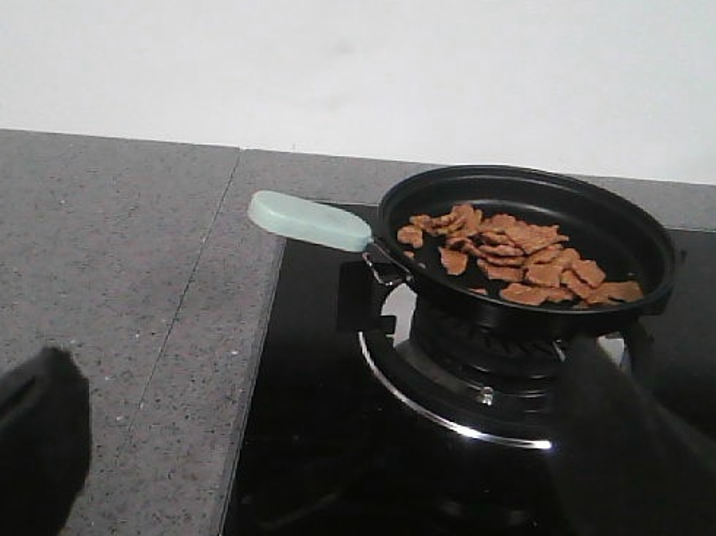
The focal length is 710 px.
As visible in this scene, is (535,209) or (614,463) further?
(535,209)

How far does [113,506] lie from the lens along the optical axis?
0.341 meters

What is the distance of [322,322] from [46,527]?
37.5 cm

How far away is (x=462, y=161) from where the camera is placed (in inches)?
26.93

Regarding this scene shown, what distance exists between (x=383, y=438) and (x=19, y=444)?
31.2cm

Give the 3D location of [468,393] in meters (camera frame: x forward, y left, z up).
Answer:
(0.403, -0.061, -0.070)

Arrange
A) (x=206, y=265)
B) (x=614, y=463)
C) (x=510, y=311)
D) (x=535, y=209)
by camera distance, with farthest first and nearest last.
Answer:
(x=206, y=265) → (x=535, y=209) → (x=510, y=311) → (x=614, y=463)

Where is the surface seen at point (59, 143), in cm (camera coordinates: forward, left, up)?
(65.9, 27.7, 11.5)

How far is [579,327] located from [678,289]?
0.221 metres

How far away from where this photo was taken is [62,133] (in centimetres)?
67.8

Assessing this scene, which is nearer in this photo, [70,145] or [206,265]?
[206,265]

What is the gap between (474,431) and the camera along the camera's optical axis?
386mm

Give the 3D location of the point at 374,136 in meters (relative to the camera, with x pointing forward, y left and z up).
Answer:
(0.673, -0.016, 0.124)

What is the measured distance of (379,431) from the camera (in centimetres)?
38.8

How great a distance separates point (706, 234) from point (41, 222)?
0.533 metres

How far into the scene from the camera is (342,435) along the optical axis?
38.4 centimetres

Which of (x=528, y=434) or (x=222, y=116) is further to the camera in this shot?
(x=222, y=116)

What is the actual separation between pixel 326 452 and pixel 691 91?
479 mm

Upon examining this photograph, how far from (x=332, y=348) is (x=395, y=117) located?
29.3 cm

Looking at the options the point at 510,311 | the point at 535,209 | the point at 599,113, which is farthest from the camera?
the point at 599,113

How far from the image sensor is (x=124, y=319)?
457 mm

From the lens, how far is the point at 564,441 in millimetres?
104

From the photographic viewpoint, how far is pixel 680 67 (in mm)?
627
